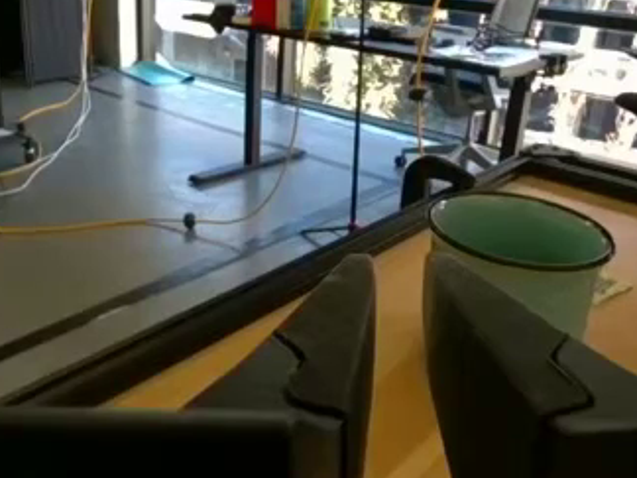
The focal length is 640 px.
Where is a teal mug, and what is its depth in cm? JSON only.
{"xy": [504, 233], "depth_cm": 42.4}
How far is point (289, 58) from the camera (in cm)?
422.4
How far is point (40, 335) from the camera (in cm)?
182.8
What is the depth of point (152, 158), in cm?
336.9
